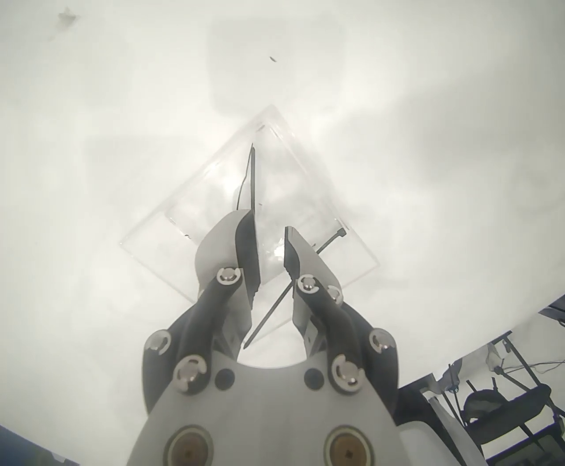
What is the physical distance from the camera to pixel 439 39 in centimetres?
10.4

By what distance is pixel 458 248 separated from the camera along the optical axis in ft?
0.525

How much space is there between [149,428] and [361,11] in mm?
184

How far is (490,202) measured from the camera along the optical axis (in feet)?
0.476

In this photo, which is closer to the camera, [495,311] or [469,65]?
[469,65]

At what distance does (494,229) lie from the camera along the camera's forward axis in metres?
0.155

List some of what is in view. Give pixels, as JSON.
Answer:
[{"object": "thin black plastic zip tie", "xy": [328, 241]}, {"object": "clear square plastic plate", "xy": [176, 213]}]

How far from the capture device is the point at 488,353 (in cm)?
128.1

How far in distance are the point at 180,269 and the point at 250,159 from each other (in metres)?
0.094

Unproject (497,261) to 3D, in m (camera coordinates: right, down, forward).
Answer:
(0.190, 0.024, 0.168)

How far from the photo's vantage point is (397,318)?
0.187m

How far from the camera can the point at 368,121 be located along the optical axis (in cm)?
12.0

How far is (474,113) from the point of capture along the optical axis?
0.395ft

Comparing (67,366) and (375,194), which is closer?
(375,194)

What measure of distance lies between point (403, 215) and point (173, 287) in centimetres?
17.7

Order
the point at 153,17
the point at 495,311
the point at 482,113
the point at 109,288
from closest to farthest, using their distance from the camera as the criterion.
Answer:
1. the point at 153,17
2. the point at 482,113
3. the point at 109,288
4. the point at 495,311

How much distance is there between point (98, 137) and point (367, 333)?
168 millimetres

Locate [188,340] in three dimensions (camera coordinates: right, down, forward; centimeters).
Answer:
(-2.9, 3.6, 6.9)
